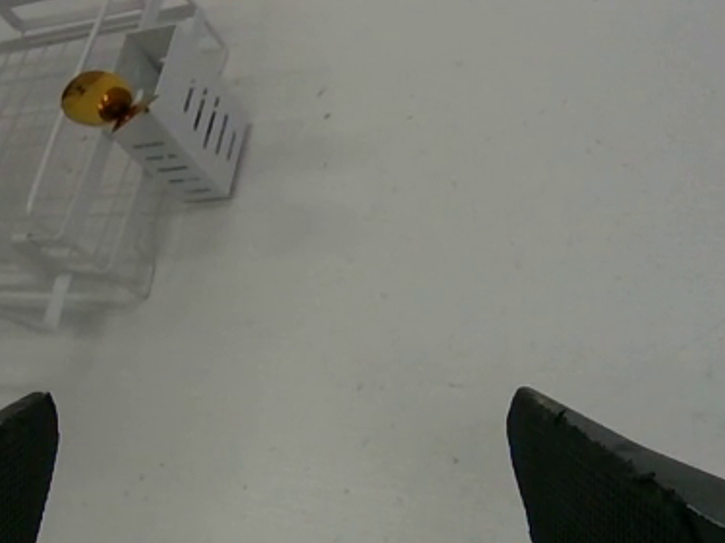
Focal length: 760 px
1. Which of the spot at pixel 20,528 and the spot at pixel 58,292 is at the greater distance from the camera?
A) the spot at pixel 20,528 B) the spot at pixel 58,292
B) the spot at pixel 58,292
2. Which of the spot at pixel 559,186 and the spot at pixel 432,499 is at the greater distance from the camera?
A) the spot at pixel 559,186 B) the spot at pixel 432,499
A) the spot at pixel 559,186
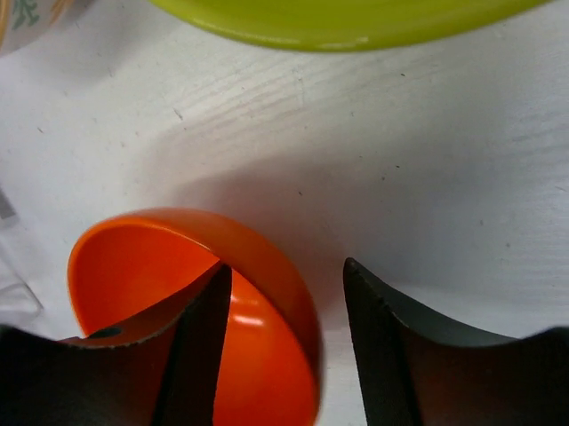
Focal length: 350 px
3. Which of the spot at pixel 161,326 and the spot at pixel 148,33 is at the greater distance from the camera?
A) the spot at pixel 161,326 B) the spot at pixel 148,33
B) the spot at pixel 148,33
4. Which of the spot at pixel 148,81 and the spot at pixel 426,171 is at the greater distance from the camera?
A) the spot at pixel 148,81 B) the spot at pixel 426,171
A) the spot at pixel 148,81
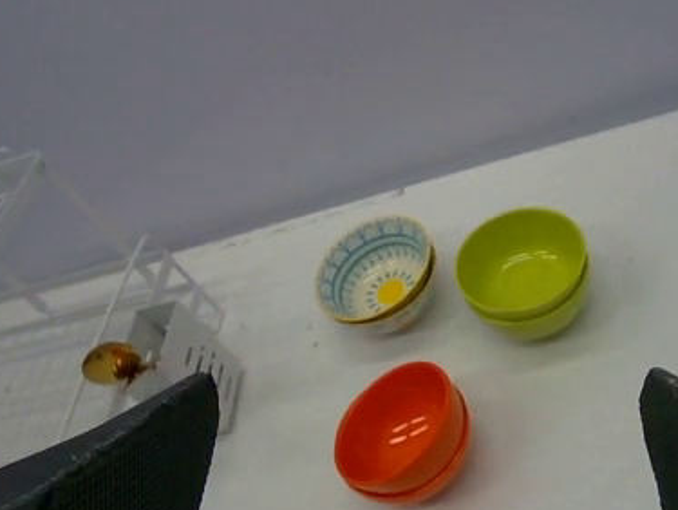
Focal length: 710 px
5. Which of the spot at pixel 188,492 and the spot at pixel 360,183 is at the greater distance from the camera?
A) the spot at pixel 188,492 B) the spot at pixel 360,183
B) the spot at pixel 360,183
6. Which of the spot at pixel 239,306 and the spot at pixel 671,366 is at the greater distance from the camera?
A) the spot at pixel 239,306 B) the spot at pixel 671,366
A) the spot at pixel 239,306
